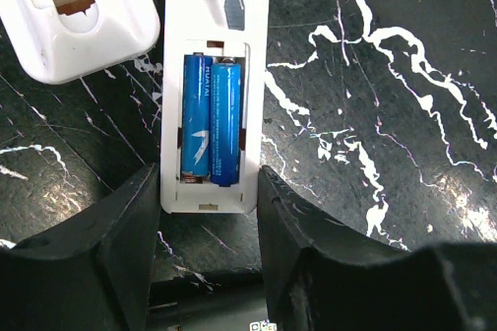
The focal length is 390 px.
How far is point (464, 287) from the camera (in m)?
0.032
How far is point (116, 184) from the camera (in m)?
0.150
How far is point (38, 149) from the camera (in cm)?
14.4
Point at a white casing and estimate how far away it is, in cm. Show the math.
Pixel: (194, 9)
Edge pixels: (165, 47), (265, 50)
Apparent span = √((265 - 165)² + (50 - 47)²) = 100 px
Actual span ≈ 3.5 cm
Depth = focal length × actual span / apparent span = 390 × 3.5 / 100 = 13.7 cm
